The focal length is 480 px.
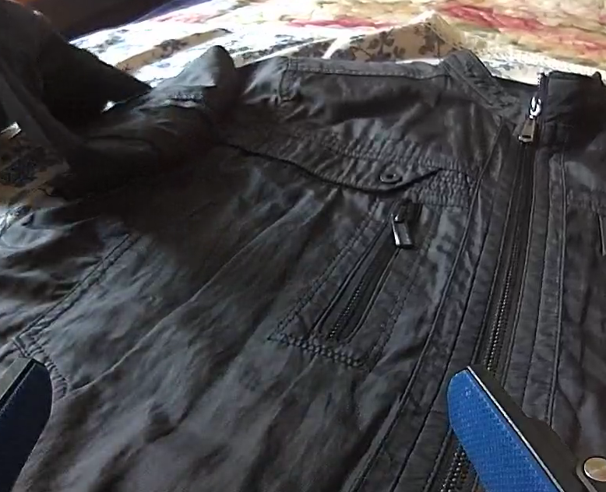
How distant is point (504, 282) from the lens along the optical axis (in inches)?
8.28

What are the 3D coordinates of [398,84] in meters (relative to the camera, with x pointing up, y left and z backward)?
(0.132, -0.081, -0.376)

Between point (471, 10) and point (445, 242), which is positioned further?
point (471, 10)

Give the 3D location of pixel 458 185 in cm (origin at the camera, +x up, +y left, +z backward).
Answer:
(3.5, -9.4, -27.6)

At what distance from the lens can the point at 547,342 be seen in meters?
0.177

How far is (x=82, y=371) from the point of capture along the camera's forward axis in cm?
16.6

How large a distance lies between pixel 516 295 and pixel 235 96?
0.243m

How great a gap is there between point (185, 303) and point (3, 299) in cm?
9.2

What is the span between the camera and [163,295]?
0.675 ft

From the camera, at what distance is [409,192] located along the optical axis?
0.904ft

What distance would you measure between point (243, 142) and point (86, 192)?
0.347 feet

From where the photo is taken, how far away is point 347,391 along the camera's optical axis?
164 millimetres

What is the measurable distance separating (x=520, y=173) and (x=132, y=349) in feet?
0.829

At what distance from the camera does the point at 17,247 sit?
223 mm

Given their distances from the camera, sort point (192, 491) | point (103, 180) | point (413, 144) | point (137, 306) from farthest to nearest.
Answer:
1. point (413, 144)
2. point (103, 180)
3. point (137, 306)
4. point (192, 491)

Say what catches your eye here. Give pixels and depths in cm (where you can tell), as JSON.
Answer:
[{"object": "sleeve", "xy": [43, 98]}, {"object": "black jacket", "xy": [339, 300], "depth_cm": 20.8}, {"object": "zip", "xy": [511, 254], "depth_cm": 22.6}]

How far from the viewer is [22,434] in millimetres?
83

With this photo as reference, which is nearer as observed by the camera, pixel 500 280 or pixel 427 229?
pixel 500 280
